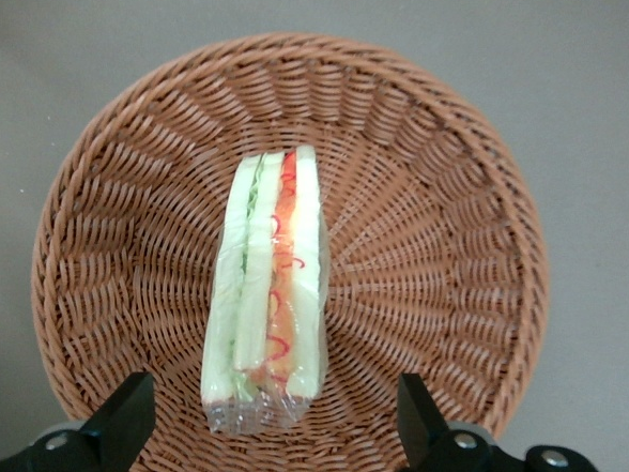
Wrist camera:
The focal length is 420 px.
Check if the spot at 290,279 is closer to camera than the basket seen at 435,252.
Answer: Yes.
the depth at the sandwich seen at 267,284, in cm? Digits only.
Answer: 17.8
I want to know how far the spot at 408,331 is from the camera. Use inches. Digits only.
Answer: 10.8
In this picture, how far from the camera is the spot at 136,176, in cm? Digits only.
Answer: 25.3
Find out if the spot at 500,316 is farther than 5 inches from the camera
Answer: Yes.
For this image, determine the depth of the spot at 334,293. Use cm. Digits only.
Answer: 27.3
